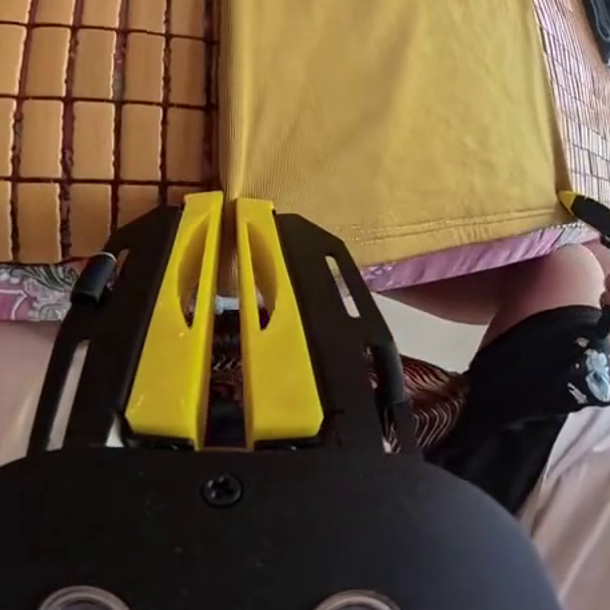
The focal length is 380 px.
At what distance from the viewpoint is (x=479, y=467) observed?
0.32 m

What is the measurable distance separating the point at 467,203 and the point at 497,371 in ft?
0.67

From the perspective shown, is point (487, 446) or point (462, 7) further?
point (487, 446)

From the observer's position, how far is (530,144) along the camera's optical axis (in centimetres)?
30.9

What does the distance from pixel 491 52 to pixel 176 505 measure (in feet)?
1.25

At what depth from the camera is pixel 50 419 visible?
2.38 inches

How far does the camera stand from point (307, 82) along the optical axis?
175mm

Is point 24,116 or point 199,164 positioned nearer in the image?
point 24,116

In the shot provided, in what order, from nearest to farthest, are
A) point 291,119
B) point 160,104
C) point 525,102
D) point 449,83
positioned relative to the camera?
point 160,104, point 291,119, point 449,83, point 525,102

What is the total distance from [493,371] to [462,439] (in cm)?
8.3

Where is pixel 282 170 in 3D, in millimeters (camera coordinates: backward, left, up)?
(-176, 10, 65)

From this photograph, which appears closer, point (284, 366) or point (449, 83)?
point (284, 366)

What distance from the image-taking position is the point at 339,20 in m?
0.18

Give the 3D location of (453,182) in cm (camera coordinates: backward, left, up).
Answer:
(-25.2, -10.9, 8.1)

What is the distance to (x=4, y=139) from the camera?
10.6cm

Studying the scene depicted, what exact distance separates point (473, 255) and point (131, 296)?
28.4 cm

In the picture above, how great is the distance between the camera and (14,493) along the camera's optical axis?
0.149ft

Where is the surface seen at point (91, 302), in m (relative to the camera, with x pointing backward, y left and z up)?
(-0.077, 0.048, -0.002)

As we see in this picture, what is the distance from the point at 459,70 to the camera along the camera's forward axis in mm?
245

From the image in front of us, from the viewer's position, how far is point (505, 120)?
11.23 inches

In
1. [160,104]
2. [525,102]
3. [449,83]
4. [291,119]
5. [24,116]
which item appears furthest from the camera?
[525,102]

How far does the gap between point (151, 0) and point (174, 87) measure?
4.6 centimetres

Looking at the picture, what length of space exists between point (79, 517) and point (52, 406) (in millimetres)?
25
